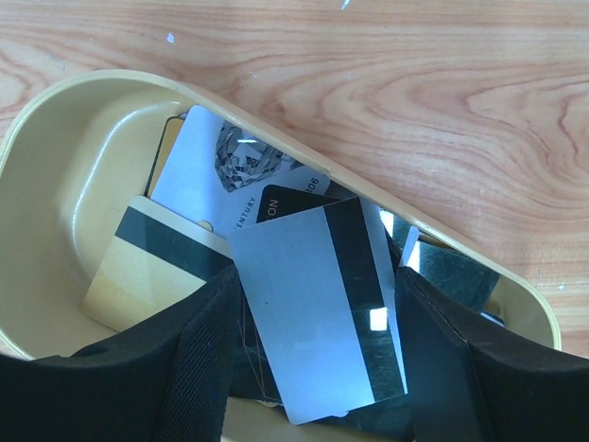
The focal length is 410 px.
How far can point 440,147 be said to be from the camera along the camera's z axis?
0.157 metres

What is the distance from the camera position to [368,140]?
15.7cm

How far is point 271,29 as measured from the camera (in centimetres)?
14.7

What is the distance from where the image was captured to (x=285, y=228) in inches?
5.58

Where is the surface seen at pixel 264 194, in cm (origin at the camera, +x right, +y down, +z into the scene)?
(-1.0, -0.9, 14.6)

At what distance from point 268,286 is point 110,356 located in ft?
0.254

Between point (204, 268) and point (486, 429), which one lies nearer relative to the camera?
point (486, 429)

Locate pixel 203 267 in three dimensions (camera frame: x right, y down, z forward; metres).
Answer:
(-0.033, 0.017, 0.154)

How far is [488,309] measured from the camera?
16.0 cm

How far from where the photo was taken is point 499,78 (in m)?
0.149

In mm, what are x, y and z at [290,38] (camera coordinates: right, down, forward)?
(-1, -66, 148)

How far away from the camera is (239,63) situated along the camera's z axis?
150 mm

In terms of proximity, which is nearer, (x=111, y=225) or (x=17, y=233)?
(x=17, y=233)

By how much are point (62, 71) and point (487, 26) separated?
0.509ft

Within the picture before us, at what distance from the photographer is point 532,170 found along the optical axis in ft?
0.521

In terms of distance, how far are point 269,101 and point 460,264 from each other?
93 millimetres

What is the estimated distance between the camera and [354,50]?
14.8 centimetres

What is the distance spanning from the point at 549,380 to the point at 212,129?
0.405 feet

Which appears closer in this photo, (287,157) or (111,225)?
(287,157)

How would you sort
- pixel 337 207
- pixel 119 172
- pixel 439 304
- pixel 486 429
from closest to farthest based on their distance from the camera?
1. pixel 486 429
2. pixel 439 304
3. pixel 337 207
4. pixel 119 172

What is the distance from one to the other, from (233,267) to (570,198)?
140 mm

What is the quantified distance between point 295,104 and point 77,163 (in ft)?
0.280

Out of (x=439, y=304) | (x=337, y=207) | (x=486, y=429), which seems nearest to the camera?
(x=486, y=429)
